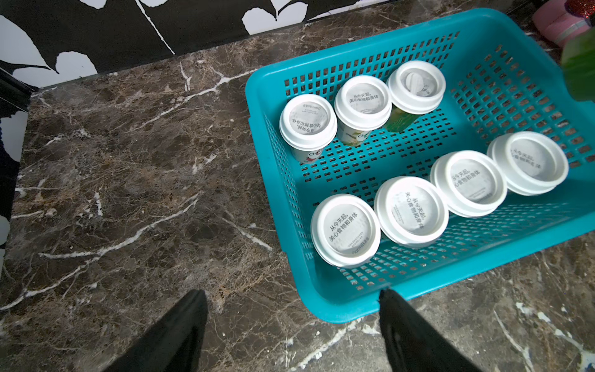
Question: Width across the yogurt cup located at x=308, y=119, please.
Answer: 6.9 cm

